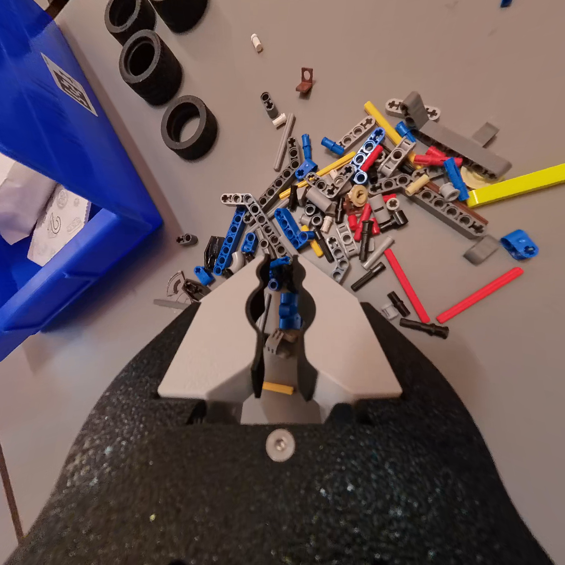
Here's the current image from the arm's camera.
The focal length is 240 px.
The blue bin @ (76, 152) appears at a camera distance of 14cm.
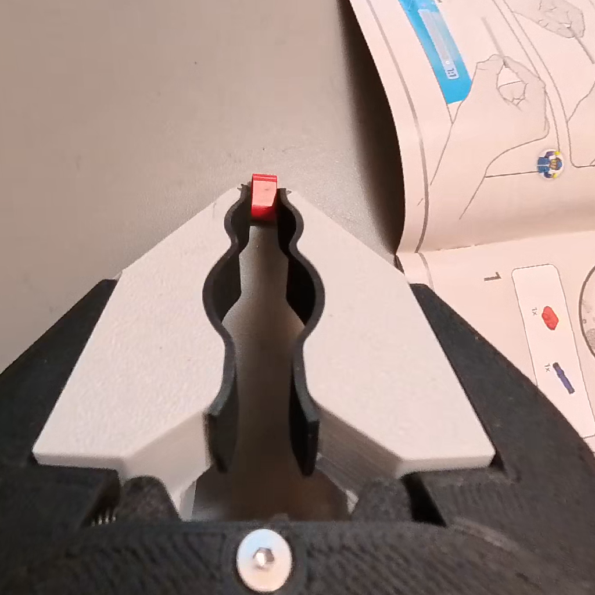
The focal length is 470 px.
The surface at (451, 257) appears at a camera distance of 16cm.
